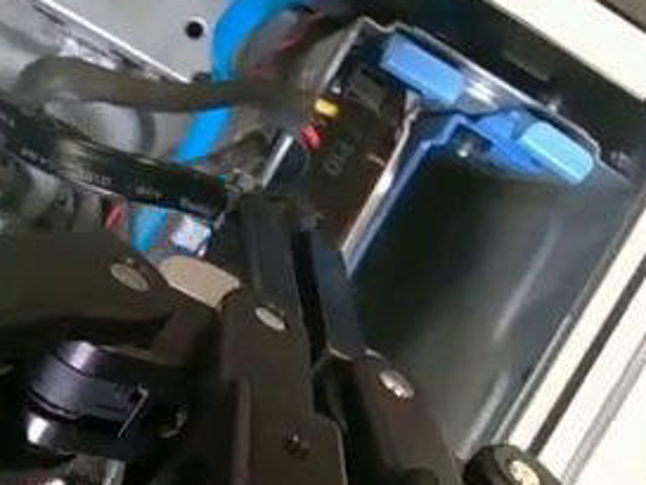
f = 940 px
Question: Give the 3D distance separating the blue carrier located at [479, 117] and pixel [367, 157]. Round it.
Answer: approx. 4 centimetres

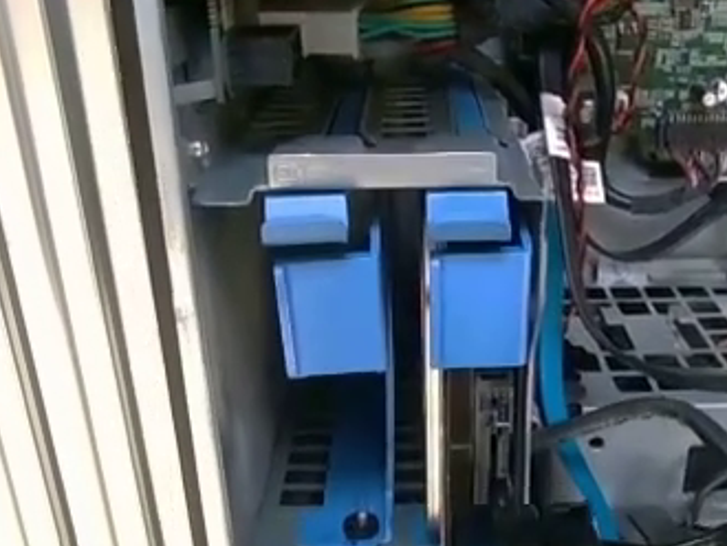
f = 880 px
Question: Give the 3D distance separating pixel [100, 258] and the disk located at [474, 415]. Round it.
Answer: approx. 19 centimetres

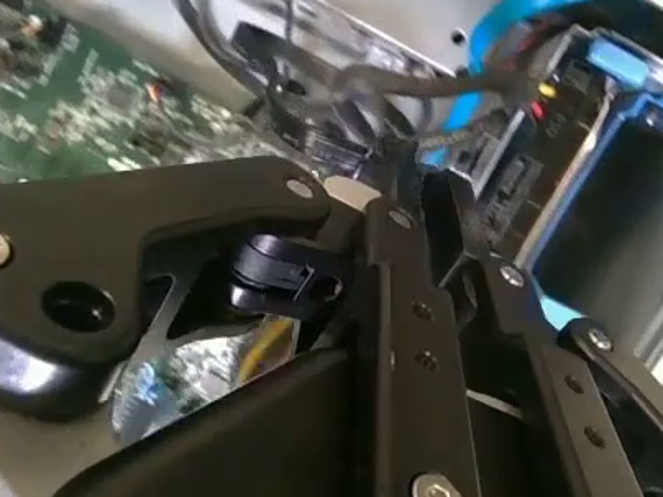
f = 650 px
Question: Give the 3D distance separating pixel [94, 59] and pixel [79, 428]. Round it.
Answer: approx. 30 centimetres

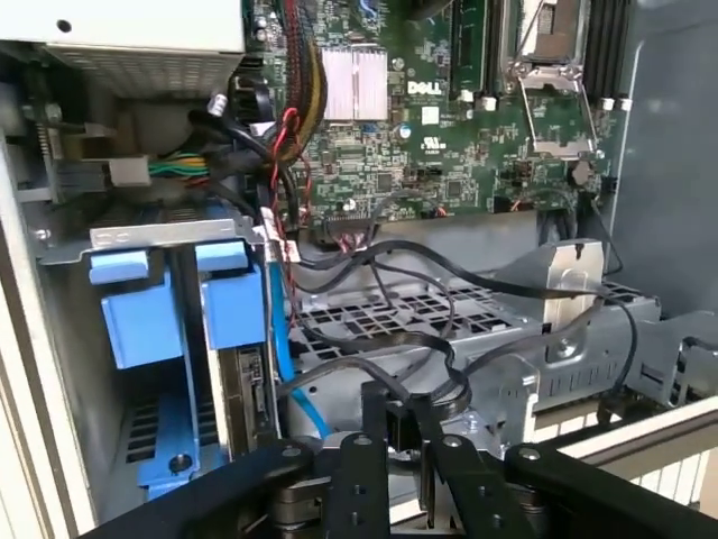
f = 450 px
Question: Give the 3D distance separating pixel [582, 255] and pixel [613, 288]. Round it.
Answer: approx. 11 centimetres

